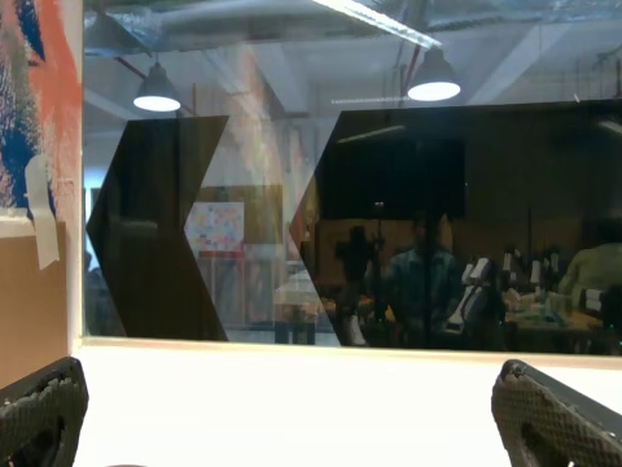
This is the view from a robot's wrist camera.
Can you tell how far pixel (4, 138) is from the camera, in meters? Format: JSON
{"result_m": 0.616}
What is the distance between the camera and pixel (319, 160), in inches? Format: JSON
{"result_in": 28.8}
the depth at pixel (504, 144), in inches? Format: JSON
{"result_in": 27.6}
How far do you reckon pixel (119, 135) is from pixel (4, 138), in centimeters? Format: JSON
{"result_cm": 19.7}
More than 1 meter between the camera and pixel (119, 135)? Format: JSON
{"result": false}
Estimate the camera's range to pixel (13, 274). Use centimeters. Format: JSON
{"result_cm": 62.5}
